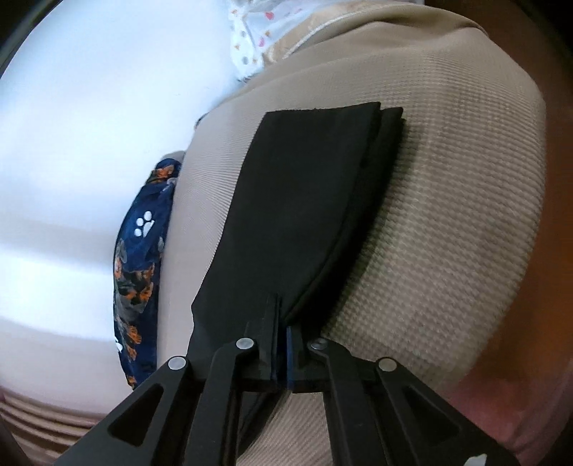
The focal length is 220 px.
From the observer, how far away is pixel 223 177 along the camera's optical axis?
0.818 feet

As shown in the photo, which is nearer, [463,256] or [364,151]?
[463,256]

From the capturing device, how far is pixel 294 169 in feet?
0.429

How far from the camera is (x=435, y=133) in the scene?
0.072 meters

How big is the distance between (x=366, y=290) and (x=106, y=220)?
2.434 feet

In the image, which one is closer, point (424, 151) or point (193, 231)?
point (424, 151)

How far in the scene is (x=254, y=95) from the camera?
23.8 cm

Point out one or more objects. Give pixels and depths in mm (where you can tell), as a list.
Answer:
- blue blanket (140, 251): 497 mm
- pants (304, 197)
- bed (447, 214): 68 mm

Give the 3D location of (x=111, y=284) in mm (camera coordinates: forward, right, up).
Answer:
(598, -623, -145)

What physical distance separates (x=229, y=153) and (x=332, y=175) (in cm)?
18.9

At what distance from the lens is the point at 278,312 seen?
0.101 m

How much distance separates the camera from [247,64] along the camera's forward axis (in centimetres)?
47.2

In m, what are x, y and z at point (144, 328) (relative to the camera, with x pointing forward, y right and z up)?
(0.548, -0.437, -0.263)

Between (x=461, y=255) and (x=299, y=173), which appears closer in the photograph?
(x=461, y=255)

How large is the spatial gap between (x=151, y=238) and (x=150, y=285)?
13.9cm

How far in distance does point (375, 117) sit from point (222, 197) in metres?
0.193

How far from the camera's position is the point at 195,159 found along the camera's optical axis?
40.3 centimetres

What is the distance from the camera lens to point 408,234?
8.1 centimetres
